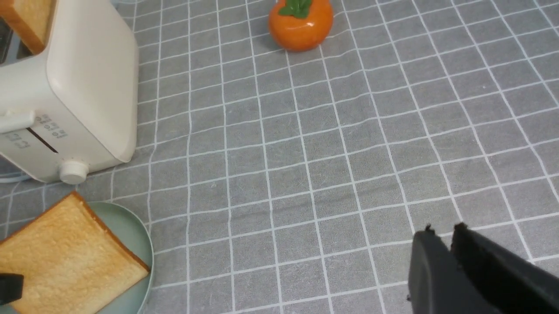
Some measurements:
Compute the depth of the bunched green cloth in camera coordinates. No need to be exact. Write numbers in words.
can't see any bunched green cloth
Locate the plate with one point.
(141,244)
